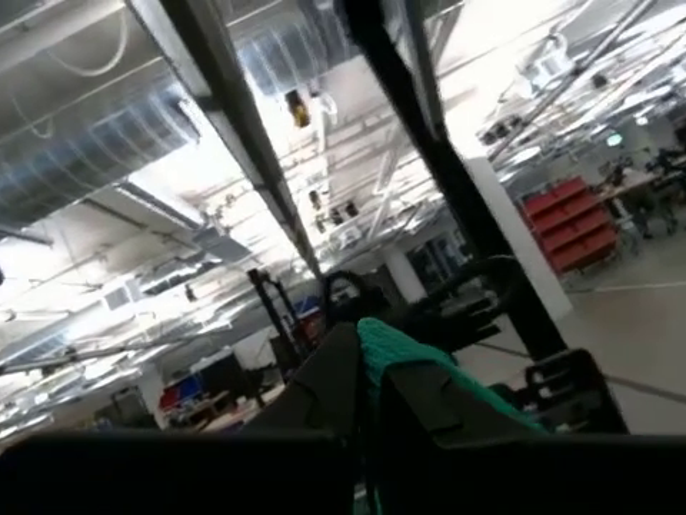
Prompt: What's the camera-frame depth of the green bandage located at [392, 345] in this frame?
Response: Roughly 4 in from the viewpoint.

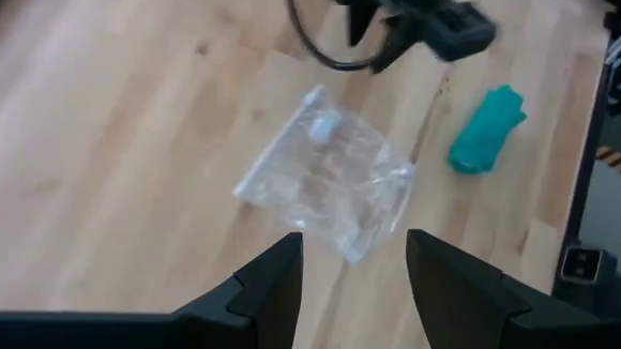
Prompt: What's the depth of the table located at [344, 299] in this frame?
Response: Roughly 15 in from the viewpoint.

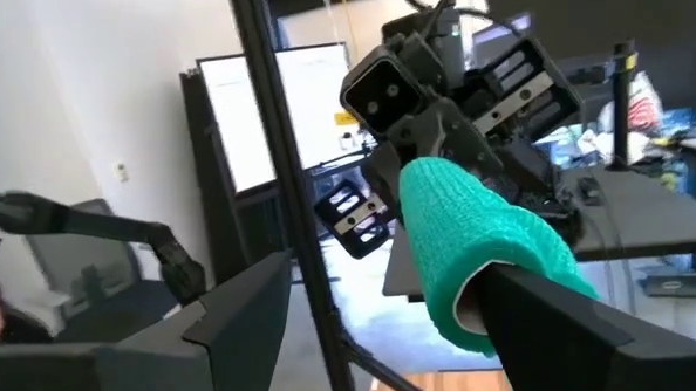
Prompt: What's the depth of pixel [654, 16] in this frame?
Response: Roughly 104 in from the viewpoint.

